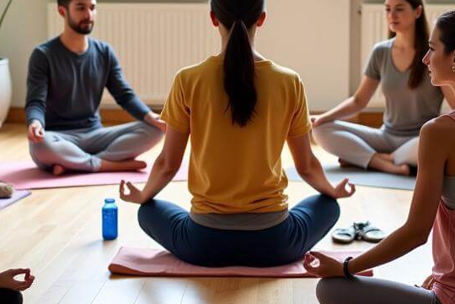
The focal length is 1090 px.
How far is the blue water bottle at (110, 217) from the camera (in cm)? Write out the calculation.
Endpoints: (109, 198), (109, 241)
True size: about 16.4 cm
Size in the image = 241 - 198 = 43 px
Distance from the camera = focal length * true size / size in the image = 1090 * 16.4 / 43 = 415.7 cm
